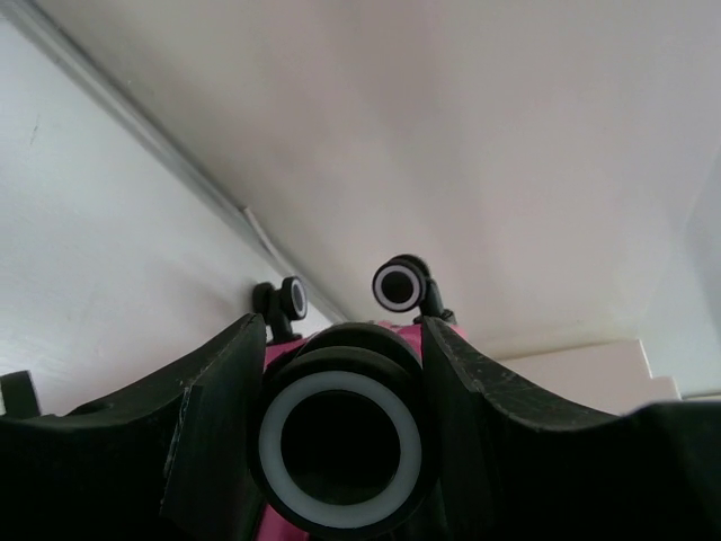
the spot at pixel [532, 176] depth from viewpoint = 51cm
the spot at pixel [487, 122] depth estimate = 44cm
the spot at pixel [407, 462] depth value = 11cm
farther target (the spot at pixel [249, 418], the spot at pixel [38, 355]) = the spot at pixel [38, 355]
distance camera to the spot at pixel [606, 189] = 53cm
